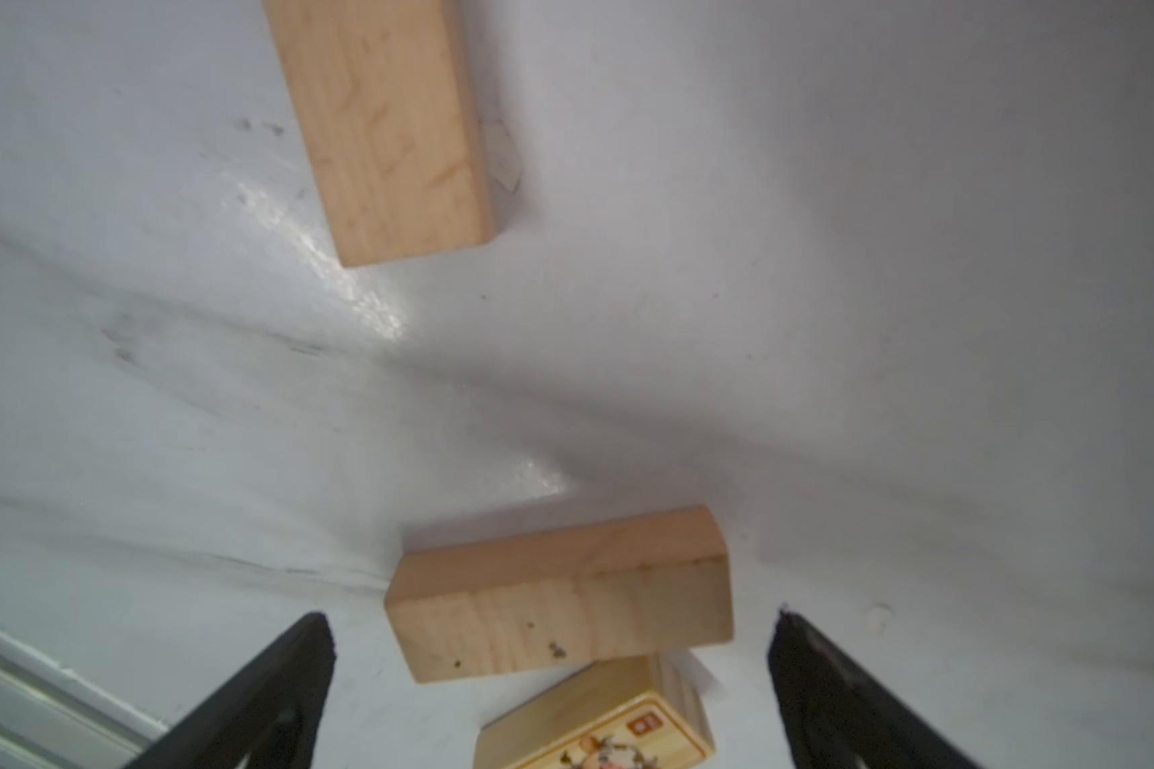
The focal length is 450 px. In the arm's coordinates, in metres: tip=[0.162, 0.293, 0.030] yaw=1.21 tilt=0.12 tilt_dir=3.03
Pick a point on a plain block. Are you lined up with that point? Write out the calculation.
Plain block: at (562, 600)
Spot straight below the gripper: (545, 617)
Offset right in the image ≈ 0.004 m
Offset up in the image ≈ 0.005 m
Image right, in the arm's axes = (cos(yaw), sin(yaw)) = (cos(1.21), sin(1.21)) = (0.353, 0.936)
Image up, in the arm's axes = (-sin(yaw), cos(yaw)) = (-0.936, 0.353)
Move = offset right · image right + offset up · image up = 0.004 · (0.353, 0.936) + 0.005 · (-0.936, 0.353) = (-0.003, 0.006) m
Goal = tip + move = (0.162, 0.293) + (-0.003, 0.006) = (0.159, 0.299) m
Distance to move = √((-0.003)² + 0.006²) = 0.007 m
Lined up (within 0.02 m)? 0.007 < 0.02, so yes
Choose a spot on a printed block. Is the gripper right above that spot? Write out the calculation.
Printed block: at (593, 750)
Spot straight below the gripper: (545, 617)
Offset right in the image ≈ 0.012 m
Offset up in the image ≈ -0.040 m
Image right, in the arm's axes = (cos(yaw), sin(yaw)) = (cos(1.21), sin(1.21)) = (0.353, 0.936)
Image up, in the arm's axes = (-sin(yaw), cos(yaw)) = (-0.936, 0.353)
Move = offset right · image right + offset up · image up = 0.012 · (0.353, 0.936) + (-0.040) · (-0.936, 0.353) = (0.042, -0.003) m
Goal = tip + move = (0.162, 0.293) + (0.042, -0.003) = (0.204, 0.290) m
Distance to move = √(0.042² + (-0.003)²) = 0.042 m
Lined up (within 0.02 m)? 0.042 ≥ 0.02, so no
